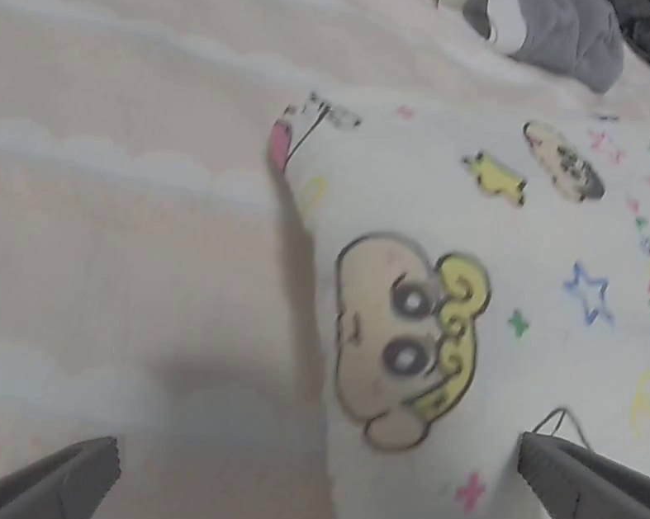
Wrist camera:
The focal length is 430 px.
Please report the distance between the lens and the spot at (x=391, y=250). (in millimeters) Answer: It's 99 mm away.
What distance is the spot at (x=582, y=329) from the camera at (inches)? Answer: The camera is 4.4 in from the spot at (x=582, y=329).
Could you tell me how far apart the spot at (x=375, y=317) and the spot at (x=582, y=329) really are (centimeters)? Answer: My estimate is 6.6 cm.
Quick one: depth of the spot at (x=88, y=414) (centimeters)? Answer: It's roughly 9.6 cm from the lens.
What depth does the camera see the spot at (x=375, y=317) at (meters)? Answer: About 0.093 m.
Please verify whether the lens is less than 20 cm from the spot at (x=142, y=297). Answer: yep
